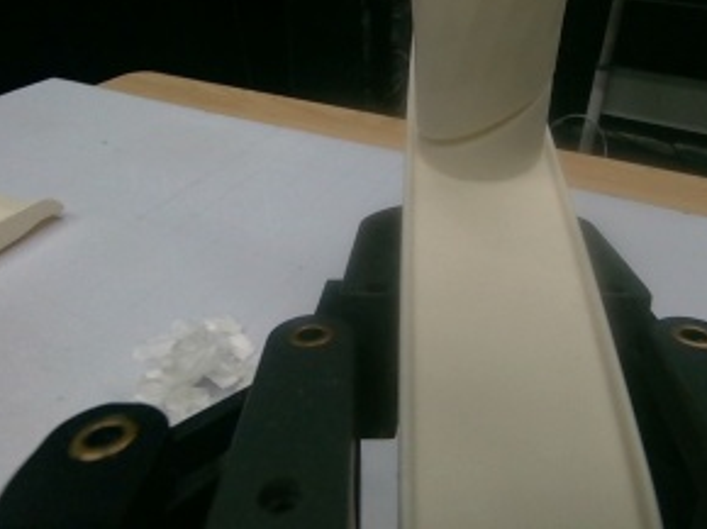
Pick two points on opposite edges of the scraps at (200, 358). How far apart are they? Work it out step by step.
Physical span: about 5.3 cm
Opposite edges: (135, 393), (247, 334)
Apparent span = sqrt((247 - 135)^2 + (393 - 334)^2) = 127 px
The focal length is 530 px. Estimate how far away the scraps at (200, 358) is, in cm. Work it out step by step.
Depth = focal length * physical span / apparent span = 530 * 5.3 / 127 = 22.1 cm
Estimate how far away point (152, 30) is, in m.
1.198
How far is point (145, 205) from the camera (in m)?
0.344
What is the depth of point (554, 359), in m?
0.071
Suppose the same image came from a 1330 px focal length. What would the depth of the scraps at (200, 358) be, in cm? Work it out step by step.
Depth = focal length * physical span / apparent span = 1330 * 5.3 / 127 = 55.5 cm
